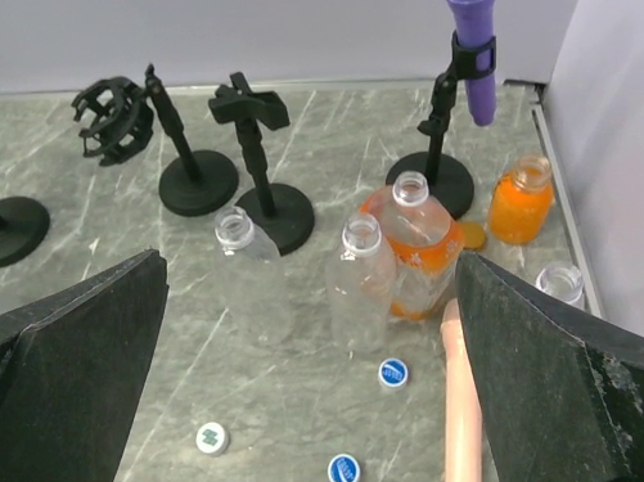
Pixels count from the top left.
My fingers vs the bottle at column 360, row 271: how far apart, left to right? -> Right: 31 millimetres.
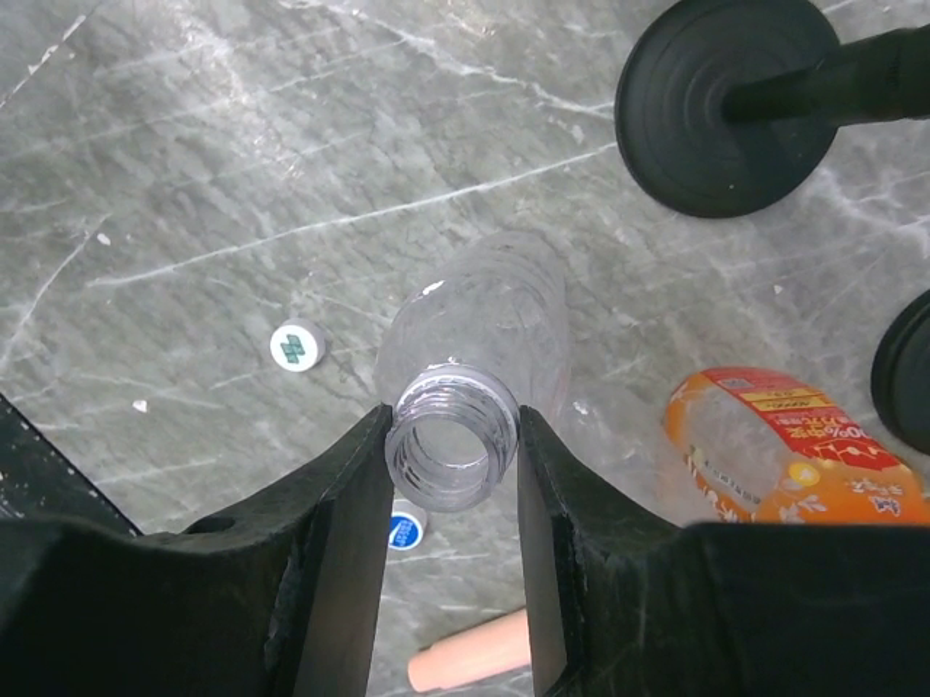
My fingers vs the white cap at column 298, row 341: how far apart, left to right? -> Left: 99 millimetres.
